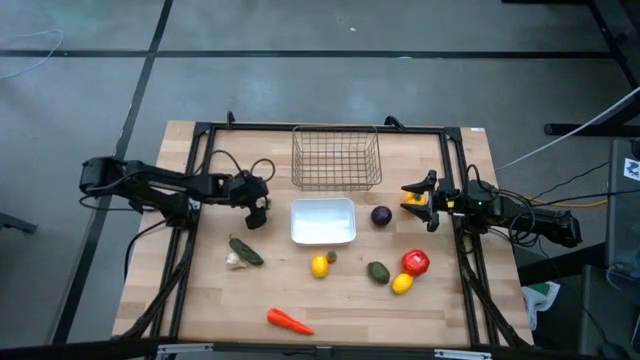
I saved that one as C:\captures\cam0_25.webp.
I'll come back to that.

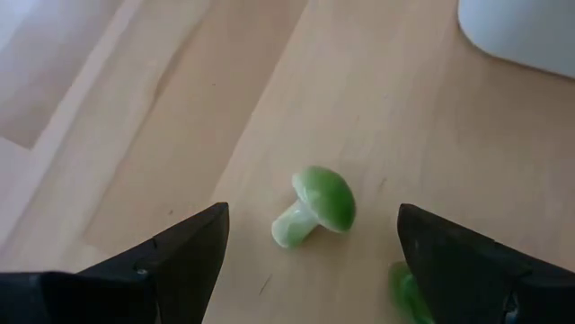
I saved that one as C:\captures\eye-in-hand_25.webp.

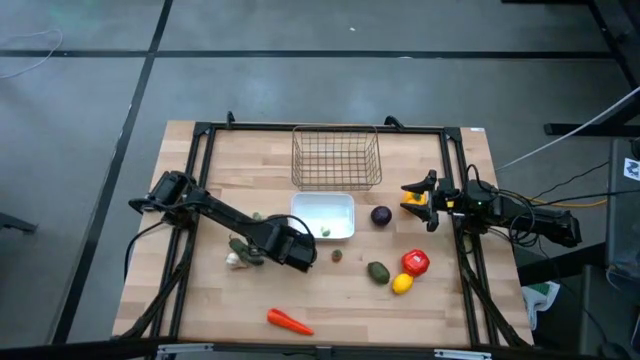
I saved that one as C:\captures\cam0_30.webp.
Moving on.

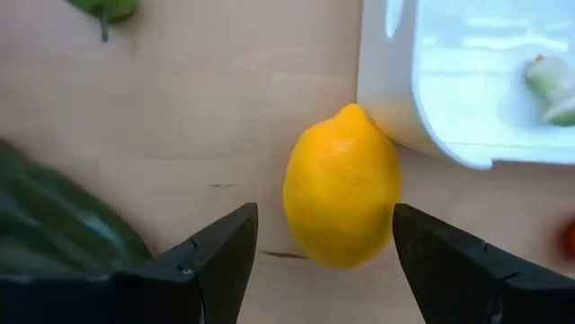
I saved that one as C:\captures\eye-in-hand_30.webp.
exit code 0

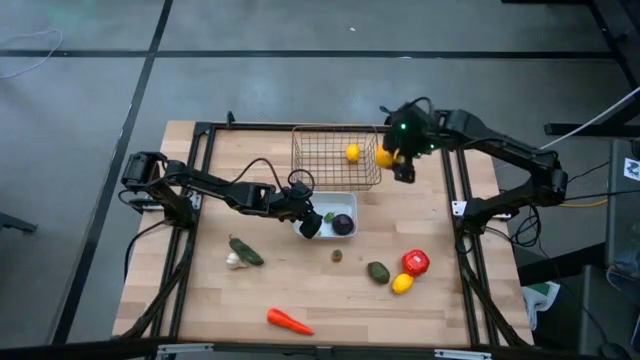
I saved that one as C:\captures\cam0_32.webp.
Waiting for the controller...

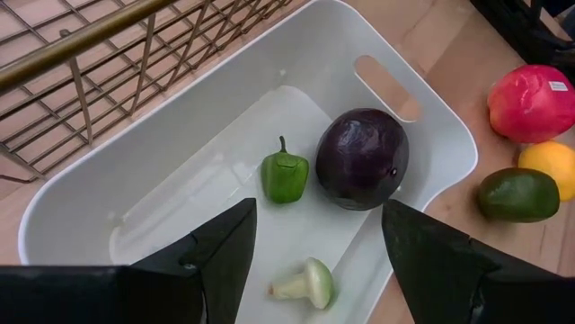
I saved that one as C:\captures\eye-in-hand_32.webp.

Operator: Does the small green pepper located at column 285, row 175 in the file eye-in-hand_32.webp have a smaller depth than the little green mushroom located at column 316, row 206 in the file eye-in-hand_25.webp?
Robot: No.
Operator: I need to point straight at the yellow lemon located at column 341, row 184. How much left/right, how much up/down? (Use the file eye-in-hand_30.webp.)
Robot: 10 millimetres right / 9 millimetres up.
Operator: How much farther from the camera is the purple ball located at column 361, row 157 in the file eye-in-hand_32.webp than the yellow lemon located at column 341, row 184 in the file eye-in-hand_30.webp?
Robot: 59 millimetres.
